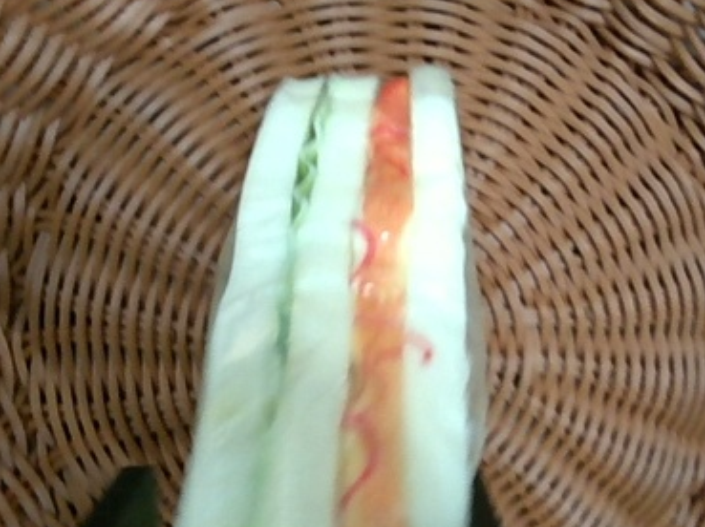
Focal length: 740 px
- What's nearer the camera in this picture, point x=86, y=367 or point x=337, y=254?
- Point x=337, y=254 is nearer the lens.
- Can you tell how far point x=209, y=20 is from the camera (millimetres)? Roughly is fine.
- It's roughly 213mm from the lens.
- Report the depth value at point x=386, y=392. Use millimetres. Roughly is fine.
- Roughly 138mm.
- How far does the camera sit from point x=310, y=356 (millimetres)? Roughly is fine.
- Approximately 142mm.
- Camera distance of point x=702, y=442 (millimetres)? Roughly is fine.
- About 226mm.
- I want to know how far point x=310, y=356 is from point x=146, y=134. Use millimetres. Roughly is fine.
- Looks like 104mm.
